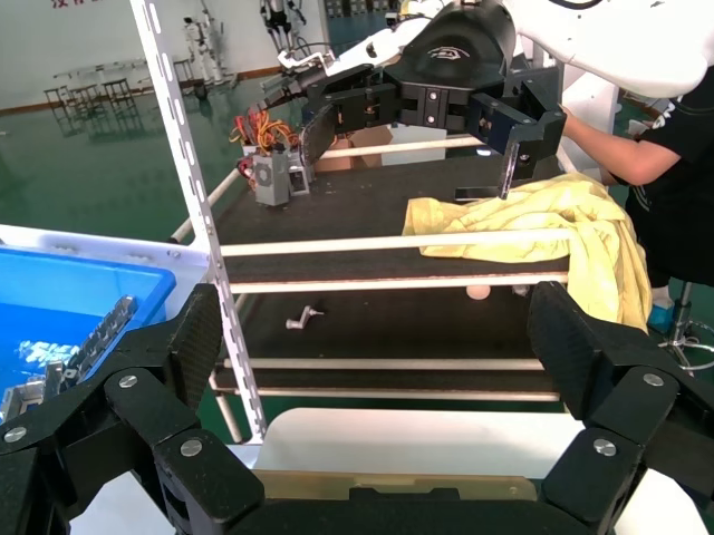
### Is the spot at [663, 211] nearer the camera than the spot at [256, 341], or is it the reverse?
The spot at [663, 211].

### Point to a yellow cloth, then give the depth in millimetres.
[562, 235], 1142 millimeters

